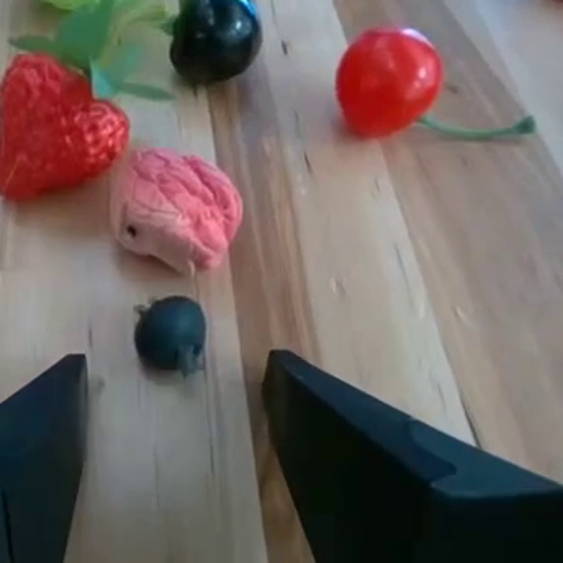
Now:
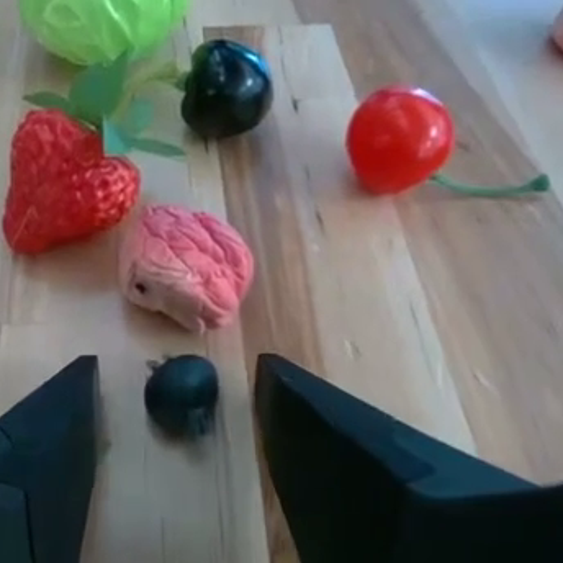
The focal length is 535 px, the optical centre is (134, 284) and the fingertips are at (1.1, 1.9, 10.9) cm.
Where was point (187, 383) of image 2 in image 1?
[177, 327]
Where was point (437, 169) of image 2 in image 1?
[425, 111]
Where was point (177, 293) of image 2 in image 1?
[168, 236]
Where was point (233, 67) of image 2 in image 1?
[222, 10]
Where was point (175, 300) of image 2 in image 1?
[166, 243]
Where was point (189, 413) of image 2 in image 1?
[178, 349]
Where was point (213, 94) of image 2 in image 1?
[202, 37]
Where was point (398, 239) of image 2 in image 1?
[385, 181]
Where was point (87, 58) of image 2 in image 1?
[71, 1]
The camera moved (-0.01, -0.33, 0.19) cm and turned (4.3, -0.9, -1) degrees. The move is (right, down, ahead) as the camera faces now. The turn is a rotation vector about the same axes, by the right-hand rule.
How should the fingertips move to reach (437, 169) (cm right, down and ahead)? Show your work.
In image 1: (425, 111)
Lens distortion: small
With the camera's turn undone = (425, 111) rotated by (-4.3, 0.9, 1) degrees = (432, 158)
Shift in y = 158 − 169 = -11 px
Pixels from centre = 158 − 284 = -126 px
Depth = (focal length × move down − pixels from centre × move ahead) ÷ shift = (535 × (-0.33) − (-126) × 0.19) ÷ (-11) = (-176.55 − (-23.94)) ÷ (-11) = -152.61 ÷ (-11) = 13.9 cm
Right of the camera = (x − centre x) × depth ÷ focal length = (437 − 134) × 13.9 ÷ 535 = 7.9 cm
Down from the camera = (y − centre y) × depth ÷ focal length = (169 − 284) × 13.9 ÷ 535 = -3.0 cm
Offset = (right, down, depth) − fingertips = (7.9, -3.0, 13.9) − (1.1, 1.9, 10.9) = (6.8, -4.9, 3.0) cm
Between the fingers? no
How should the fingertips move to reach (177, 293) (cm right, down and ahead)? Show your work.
In image 1: (168, 236)
Lens distortion: small
With the camera's turn undone = (168, 236) rotated by (-4.3, 0.9, 1) degrees = (177, 277)
Shift in y = 277 − 293 = -16 px
Pixels from centre = 277 − 284 = -7 px
Depth = (focal length × move down − pixels from centre × move ahead) ÷ shift = (535 × (-0.33) − (-7) × 0.19) ÷ (-16) = (-176.55 − (-1.33)) ÷ (-16) = -175.22 ÷ (-16) = 11.0 cm
Right of the camera = (x − centre x) × depth ÷ focal length = (177 − 134) × 11.0 ÷ 535 = 0.9 cm
Down from the camera = (y − centre y) × depth ÷ focal length = (293 − 284) × 11.0 ÷ 535 = 0.2 cm
Offset = (right, down, depth) − fingertips = (0.9, 0.2, 11.0) − (1.1, 1.9, 10.9) = (-0.2, -1.7, 0.1) cm
Between the fingers? maybe
